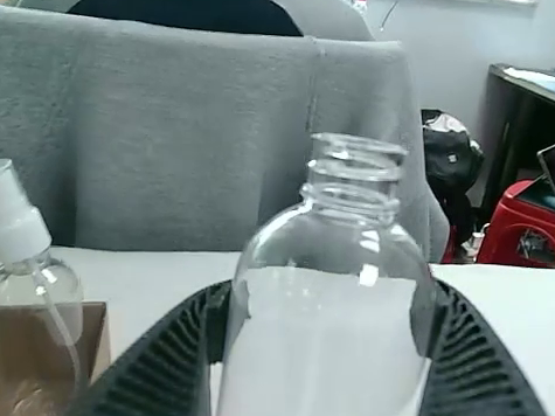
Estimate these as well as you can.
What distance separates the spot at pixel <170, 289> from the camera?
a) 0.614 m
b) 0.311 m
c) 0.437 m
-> c
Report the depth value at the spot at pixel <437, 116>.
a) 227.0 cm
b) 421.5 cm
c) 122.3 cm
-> a
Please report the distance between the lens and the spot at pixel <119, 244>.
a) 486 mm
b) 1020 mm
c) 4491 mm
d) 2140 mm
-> a
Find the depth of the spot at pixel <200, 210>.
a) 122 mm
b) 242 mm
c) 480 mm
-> c
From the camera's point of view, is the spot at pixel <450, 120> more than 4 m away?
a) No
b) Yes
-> a
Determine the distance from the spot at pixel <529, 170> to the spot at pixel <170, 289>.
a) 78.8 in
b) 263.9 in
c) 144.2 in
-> a
